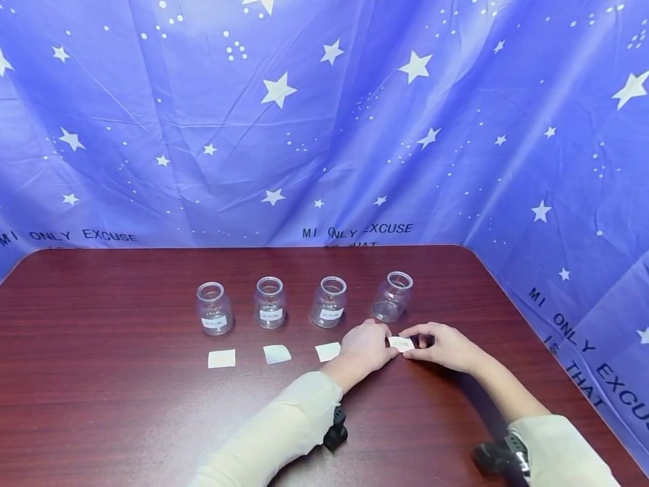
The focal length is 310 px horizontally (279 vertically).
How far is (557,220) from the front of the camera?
54.5 centimetres

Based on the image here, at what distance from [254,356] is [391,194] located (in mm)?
428

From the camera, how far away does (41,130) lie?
45.7cm

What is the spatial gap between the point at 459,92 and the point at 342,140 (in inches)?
7.64

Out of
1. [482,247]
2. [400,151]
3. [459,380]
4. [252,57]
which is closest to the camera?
[252,57]

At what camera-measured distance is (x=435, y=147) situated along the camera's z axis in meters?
0.599

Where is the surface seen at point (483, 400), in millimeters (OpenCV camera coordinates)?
(233, 257, 494)

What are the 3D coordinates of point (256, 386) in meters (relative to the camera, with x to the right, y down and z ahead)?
(-0.103, 0.241, 0.469)

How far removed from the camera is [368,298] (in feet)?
2.125

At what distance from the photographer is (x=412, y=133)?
1.801 feet

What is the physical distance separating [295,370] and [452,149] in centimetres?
51.4

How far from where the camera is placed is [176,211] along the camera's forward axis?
22.86 inches

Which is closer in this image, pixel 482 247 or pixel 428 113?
pixel 428 113

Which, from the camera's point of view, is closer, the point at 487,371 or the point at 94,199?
the point at 487,371

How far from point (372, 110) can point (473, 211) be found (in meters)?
0.349

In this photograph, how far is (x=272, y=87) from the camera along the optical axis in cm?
42.6

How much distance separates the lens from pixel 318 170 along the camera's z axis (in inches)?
23.44

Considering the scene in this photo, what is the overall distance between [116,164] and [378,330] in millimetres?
518

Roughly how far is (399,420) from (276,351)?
8.12 inches

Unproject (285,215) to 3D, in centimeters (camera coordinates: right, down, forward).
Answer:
(-8.2, -6.4, 64.9)

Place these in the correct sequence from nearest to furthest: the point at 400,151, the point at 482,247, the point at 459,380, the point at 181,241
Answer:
the point at 459,380
the point at 400,151
the point at 181,241
the point at 482,247

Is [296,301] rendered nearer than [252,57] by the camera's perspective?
No

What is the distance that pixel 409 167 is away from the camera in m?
0.614
